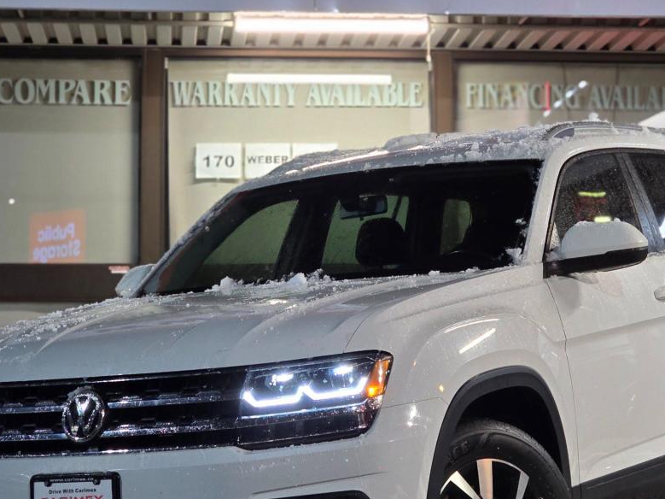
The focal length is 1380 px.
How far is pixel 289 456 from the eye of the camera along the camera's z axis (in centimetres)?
407

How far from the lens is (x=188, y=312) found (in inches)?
187

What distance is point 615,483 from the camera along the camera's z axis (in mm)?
5204

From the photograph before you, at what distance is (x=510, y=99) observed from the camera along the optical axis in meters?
12.1

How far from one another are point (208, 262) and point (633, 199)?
6.01ft

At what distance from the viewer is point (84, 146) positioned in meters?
12.0

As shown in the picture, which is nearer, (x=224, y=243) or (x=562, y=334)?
(x=562, y=334)

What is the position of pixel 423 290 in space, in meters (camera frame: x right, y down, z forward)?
(0.30, 0.14, 4.59)

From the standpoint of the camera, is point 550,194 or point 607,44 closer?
point 550,194

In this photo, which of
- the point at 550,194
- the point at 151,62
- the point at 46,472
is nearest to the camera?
the point at 46,472

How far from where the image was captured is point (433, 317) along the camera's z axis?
4.46 m

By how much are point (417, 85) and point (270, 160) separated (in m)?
1.45

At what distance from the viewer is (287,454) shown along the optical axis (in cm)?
408

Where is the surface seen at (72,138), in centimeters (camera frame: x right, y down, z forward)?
(-222, -94, 1196)

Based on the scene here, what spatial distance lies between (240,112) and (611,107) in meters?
3.29

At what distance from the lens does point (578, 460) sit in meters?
4.99

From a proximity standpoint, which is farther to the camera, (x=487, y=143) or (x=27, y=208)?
(x=27, y=208)

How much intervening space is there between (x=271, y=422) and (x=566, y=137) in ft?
7.03

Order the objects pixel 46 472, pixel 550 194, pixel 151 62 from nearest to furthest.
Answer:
1. pixel 46 472
2. pixel 550 194
3. pixel 151 62

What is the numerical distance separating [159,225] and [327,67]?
1.99m

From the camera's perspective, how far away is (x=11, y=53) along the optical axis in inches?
468

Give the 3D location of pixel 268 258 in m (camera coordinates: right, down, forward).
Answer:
(-0.26, 0.04, 5.73)

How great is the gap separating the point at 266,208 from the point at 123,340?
5.92 ft
